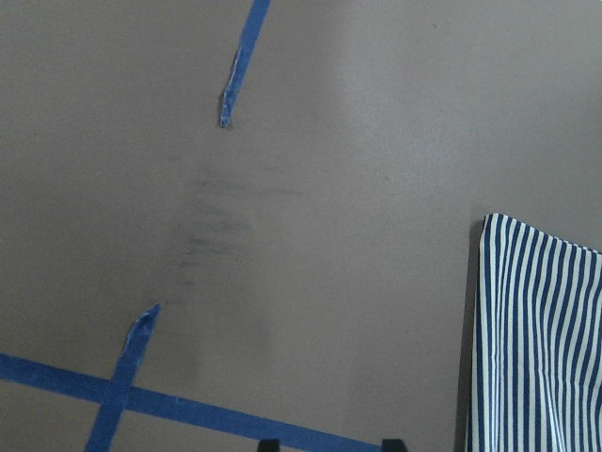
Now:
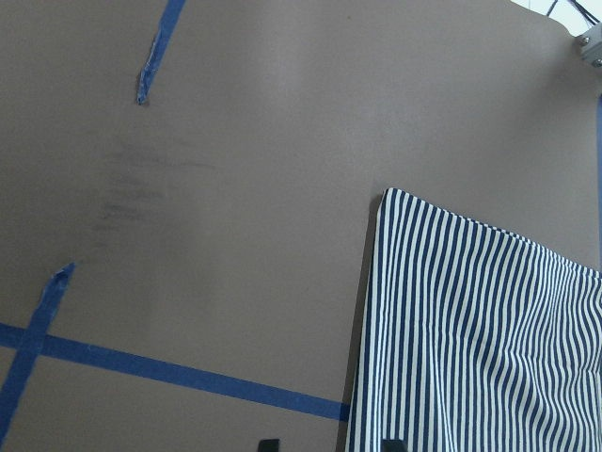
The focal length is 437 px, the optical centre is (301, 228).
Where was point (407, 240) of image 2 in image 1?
[515, 273]
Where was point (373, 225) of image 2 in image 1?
[476, 256]
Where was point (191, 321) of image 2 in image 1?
[284, 369]
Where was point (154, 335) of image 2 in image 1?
[245, 386]
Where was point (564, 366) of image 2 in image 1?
out of view
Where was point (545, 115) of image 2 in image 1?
out of view
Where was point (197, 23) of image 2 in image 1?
[278, 38]
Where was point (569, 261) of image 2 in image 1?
out of view
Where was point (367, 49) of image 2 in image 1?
[456, 60]
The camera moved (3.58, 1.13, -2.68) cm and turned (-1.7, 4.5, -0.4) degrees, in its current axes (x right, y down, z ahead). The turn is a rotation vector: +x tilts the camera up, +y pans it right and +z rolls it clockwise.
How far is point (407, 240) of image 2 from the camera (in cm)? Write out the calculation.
Same point in image 1: (515, 273)
Lens distortion: small
With the camera's turn undone = (515, 273) rotated by (1.7, -4.5, 0.4) degrees = (473, 260)
Disparity in x = 473 - 407 = 66 px
Pixels from centre = 473 - 301 = 172 px
Depth = (focal length · move right - pixels from centre · move ahead) / disparity = (437 · 3.58 - 172 · (-2.68)) / 66 = (1564.46 - (-460.96)) / 66 = 2025.42 / 66 = 30.7 cm
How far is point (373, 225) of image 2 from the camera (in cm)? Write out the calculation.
Same point in image 1: (476, 256)
Lens distortion: small
With the camera's turn undone = (476, 256) rotated by (1.7, -4.5, 0.4) degrees = (437, 243)
Disparity in x = 437 - 373 = 64 px
Pixels from centre = 437 - 301 = 136 px
Depth = (focal length · move right - pixels from centre · move ahead) / disparity = (437 · 3.58 - 136 · (-2.68)) / 64 = (1564.46 - (-364.48)) / 64 = 1928.94 / 64 = 30.1 cm
